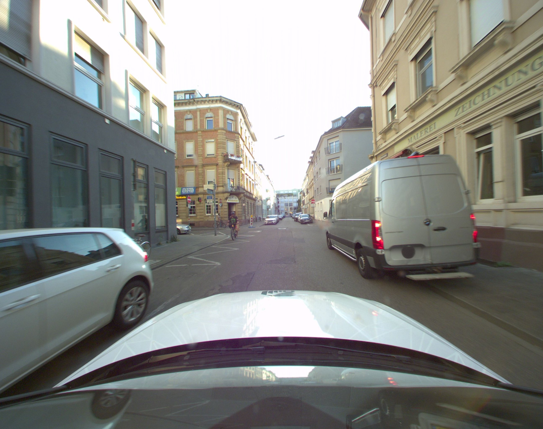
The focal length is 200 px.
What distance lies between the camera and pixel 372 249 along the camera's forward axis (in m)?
4.23

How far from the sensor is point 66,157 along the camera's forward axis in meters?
6.73

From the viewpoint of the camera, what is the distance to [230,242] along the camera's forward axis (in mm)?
11558

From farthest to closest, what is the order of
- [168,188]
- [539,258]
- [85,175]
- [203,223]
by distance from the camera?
1. [203,223]
2. [168,188]
3. [85,175]
4. [539,258]

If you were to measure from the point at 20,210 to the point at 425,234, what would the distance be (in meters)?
9.50

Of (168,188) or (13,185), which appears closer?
(13,185)

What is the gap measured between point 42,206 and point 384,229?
336 inches

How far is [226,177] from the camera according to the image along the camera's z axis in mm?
26749

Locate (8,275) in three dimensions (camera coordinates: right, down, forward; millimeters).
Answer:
(-2641, 608, 2009)

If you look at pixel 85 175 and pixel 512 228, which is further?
pixel 85 175

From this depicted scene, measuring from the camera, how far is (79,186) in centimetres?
681

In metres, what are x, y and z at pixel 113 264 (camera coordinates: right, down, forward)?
(-2.11, 0.66, 2.64)

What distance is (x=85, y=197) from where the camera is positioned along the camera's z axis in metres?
6.69

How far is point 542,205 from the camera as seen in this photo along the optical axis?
14.2ft

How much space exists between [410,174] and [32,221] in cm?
907

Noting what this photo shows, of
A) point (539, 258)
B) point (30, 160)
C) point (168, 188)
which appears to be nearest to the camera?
point (539, 258)

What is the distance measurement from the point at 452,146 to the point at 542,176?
267cm

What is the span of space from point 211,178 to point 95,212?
66.8 ft

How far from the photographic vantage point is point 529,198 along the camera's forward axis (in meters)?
4.74

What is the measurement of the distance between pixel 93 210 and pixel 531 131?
40.4 feet

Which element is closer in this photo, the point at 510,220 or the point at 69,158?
the point at 510,220

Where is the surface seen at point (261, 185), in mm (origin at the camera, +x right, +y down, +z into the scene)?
(-3416, -7109, 52132)

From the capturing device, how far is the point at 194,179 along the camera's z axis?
2679 centimetres
